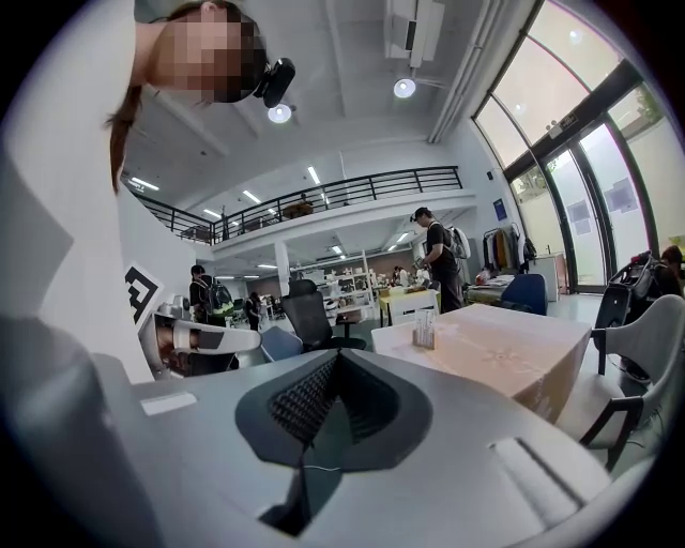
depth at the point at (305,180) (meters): 6.45
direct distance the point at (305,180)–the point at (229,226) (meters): 3.70
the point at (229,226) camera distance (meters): 4.97
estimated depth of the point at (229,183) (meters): 4.64
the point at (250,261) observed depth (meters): 6.22
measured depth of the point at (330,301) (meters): 4.22
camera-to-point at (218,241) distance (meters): 4.97
